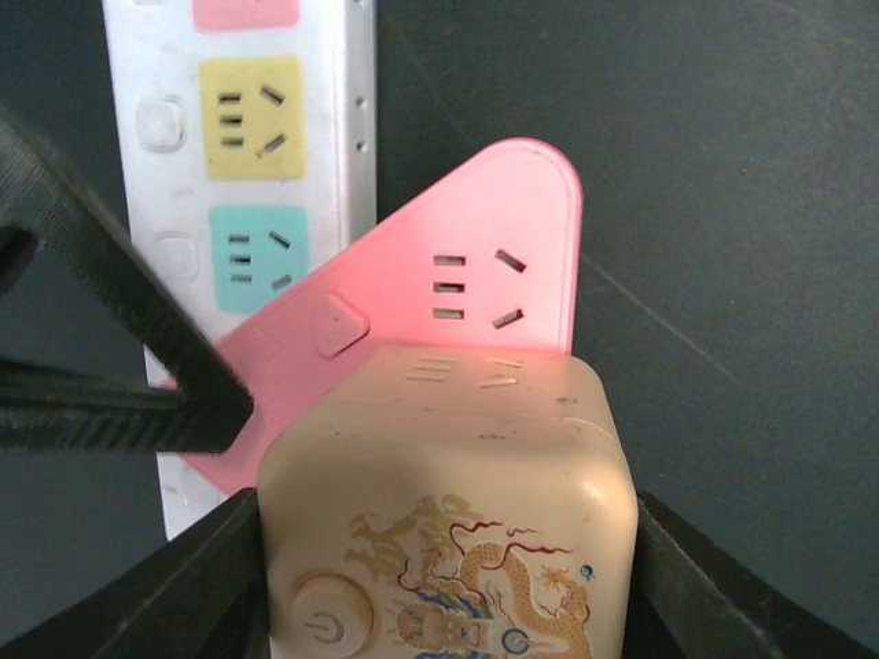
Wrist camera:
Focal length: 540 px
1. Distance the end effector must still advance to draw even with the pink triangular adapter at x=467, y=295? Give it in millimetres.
43 millimetres
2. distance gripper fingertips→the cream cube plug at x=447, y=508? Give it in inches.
0.9 inches
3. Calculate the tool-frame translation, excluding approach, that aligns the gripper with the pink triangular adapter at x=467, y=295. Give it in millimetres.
5 millimetres to the right and 26 millimetres up
